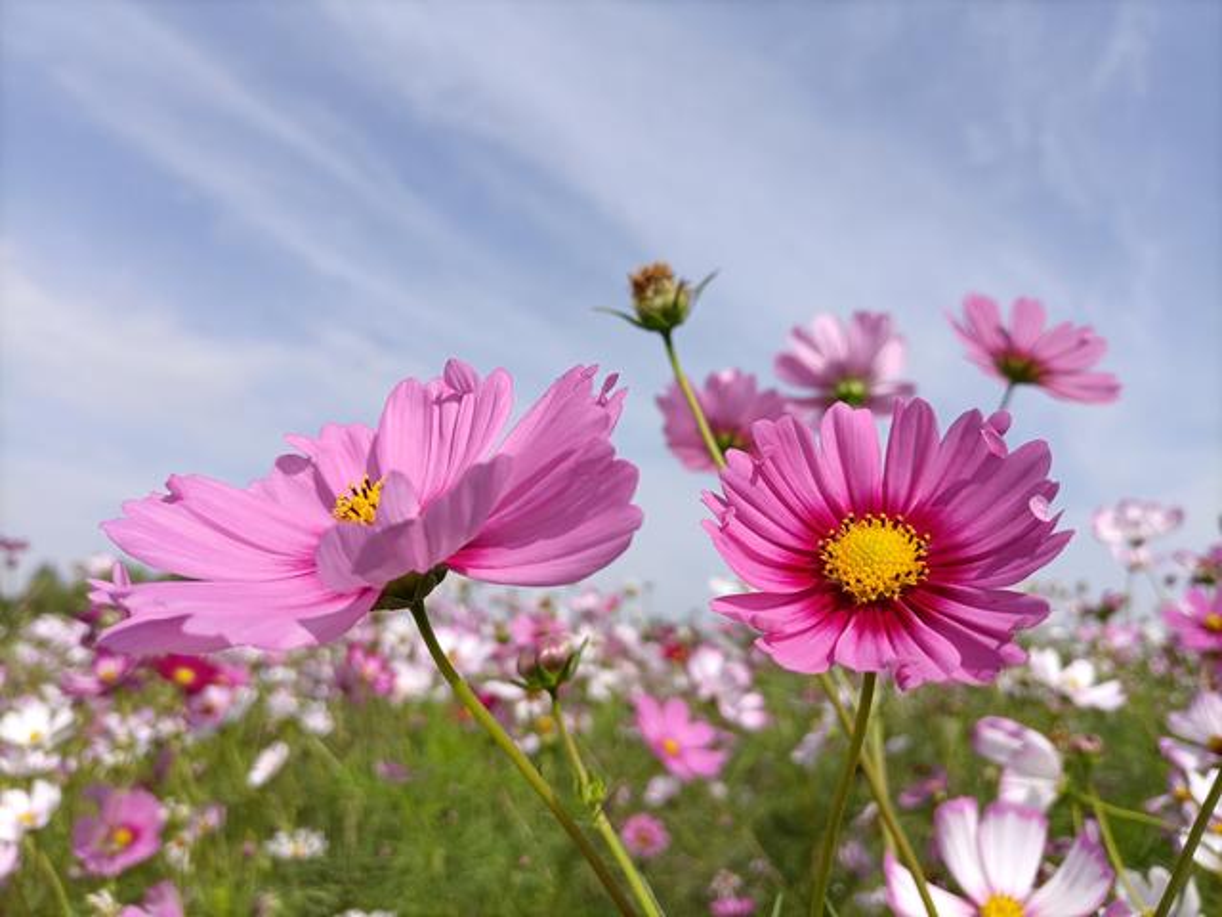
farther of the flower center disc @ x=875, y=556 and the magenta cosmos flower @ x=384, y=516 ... the flower center disc
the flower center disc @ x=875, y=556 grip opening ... 0.7 inches
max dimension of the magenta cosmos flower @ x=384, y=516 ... 3.1 inches
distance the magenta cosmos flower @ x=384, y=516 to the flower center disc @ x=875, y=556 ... 3.7 inches
